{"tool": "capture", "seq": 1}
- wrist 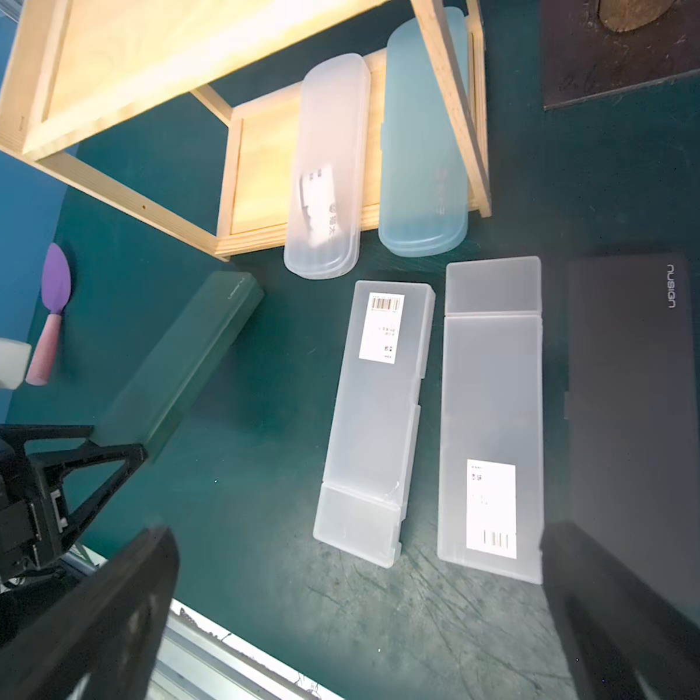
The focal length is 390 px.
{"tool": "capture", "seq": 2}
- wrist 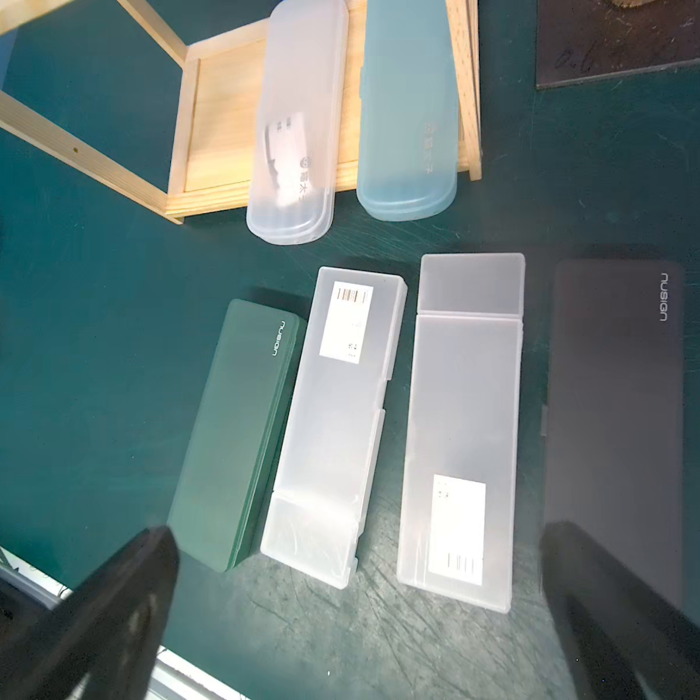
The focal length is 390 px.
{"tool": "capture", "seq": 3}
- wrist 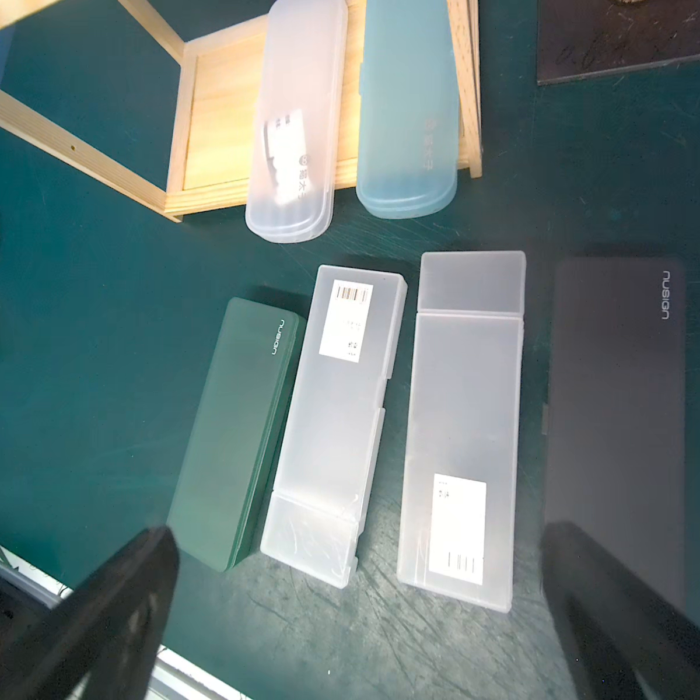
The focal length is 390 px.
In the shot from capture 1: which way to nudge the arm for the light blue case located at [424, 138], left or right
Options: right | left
right
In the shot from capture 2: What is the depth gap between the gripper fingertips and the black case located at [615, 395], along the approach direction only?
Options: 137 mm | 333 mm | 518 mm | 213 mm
137 mm
